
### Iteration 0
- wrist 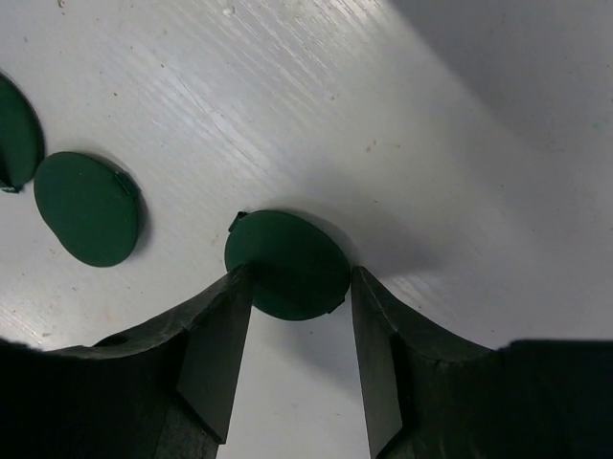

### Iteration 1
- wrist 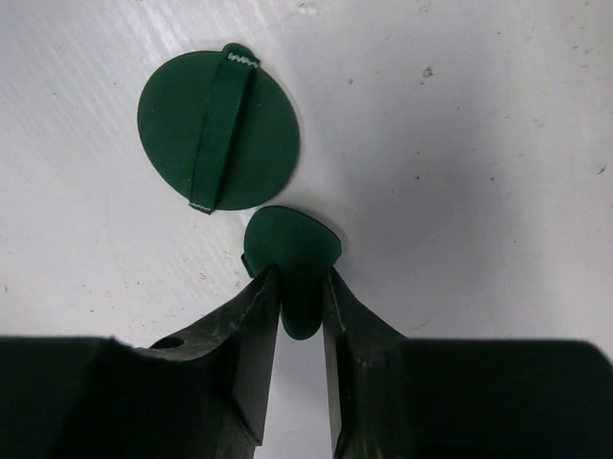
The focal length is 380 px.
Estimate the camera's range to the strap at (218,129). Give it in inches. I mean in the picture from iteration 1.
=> 4.7in
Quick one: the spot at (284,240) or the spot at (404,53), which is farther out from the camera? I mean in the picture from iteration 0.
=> the spot at (284,240)
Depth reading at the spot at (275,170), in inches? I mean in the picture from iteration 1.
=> 5.0in
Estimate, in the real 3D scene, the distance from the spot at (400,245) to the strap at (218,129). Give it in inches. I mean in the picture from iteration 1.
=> 3.0in
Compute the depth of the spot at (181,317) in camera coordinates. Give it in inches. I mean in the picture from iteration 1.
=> 6.7in
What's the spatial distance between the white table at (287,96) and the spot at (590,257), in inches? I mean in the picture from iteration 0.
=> 4.5in
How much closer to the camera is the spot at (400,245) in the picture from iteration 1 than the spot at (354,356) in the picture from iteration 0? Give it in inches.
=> 1.1in
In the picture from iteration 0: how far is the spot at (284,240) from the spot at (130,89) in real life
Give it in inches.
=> 3.1in
